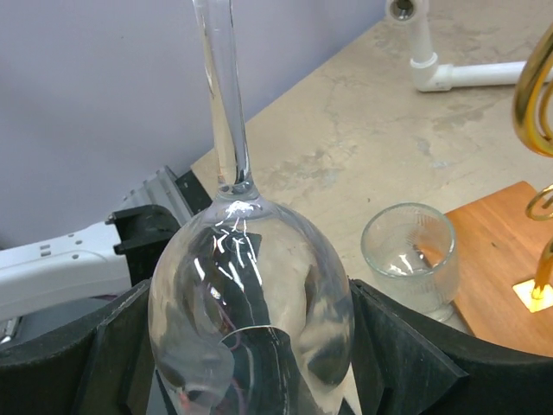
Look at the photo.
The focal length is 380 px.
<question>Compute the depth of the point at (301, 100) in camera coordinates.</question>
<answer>Roughly 0.641 m.</answer>
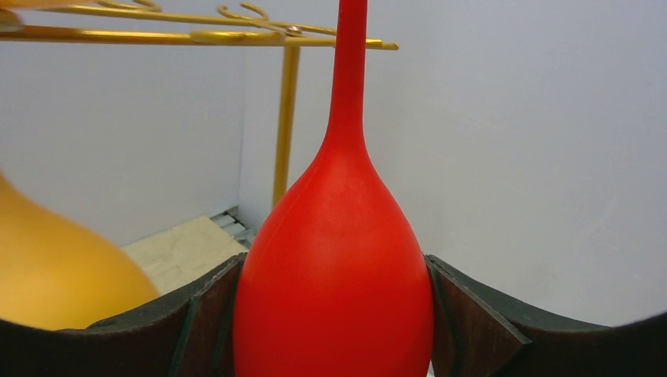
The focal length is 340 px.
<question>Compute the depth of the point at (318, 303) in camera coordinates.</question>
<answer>Roughly 0.090 m.</answer>
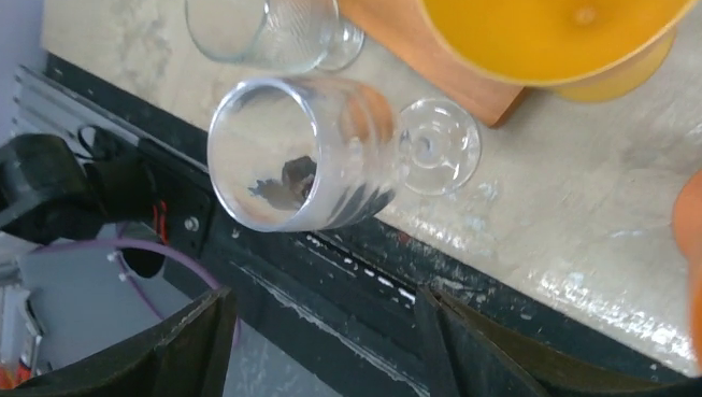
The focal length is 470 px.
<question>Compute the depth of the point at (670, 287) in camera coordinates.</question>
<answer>Roughly 0.266 m.</answer>
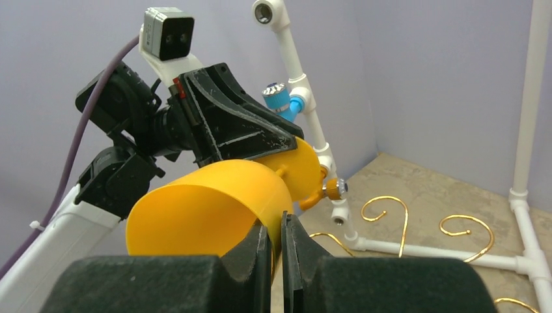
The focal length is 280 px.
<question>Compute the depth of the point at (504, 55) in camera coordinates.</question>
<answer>Roughly 0.555 m.</answer>
